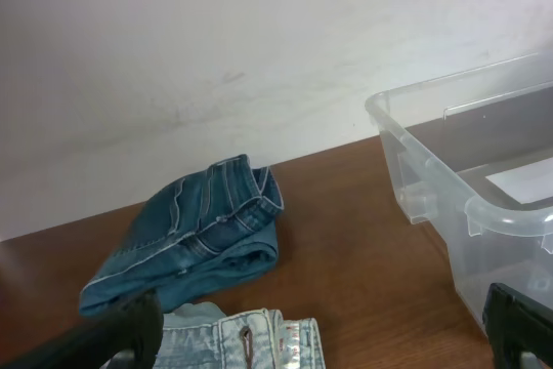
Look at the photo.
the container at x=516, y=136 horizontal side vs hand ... Right
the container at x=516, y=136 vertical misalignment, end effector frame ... 62 millimetres down
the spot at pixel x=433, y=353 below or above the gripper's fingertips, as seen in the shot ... Below
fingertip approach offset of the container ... 350 millimetres
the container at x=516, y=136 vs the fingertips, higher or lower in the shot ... Higher
